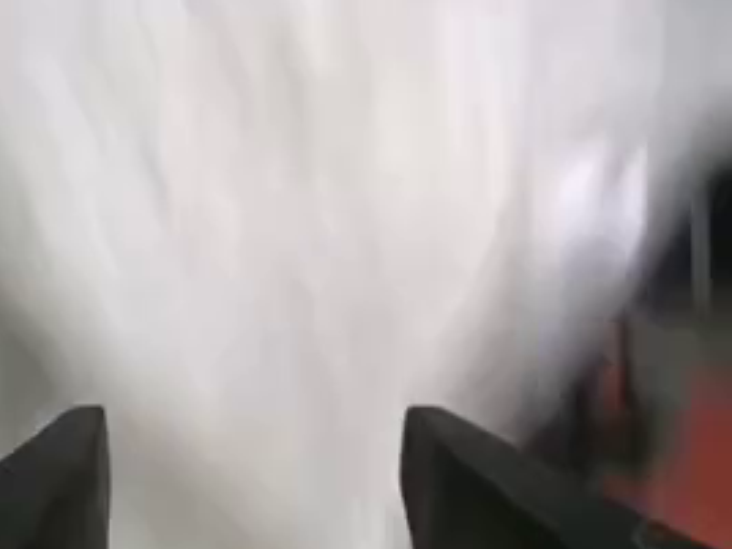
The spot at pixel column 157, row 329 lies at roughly 220 millimetres from the camera.
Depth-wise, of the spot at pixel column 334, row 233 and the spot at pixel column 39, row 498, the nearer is the spot at pixel column 39, row 498.
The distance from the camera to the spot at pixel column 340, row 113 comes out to 279 millimetres.
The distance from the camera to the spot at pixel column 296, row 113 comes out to 261 millimetres.
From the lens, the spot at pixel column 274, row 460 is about 260 millimetres away.
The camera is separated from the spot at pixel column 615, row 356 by 433 millimetres.
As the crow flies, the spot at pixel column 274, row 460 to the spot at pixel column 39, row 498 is 189 millimetres.
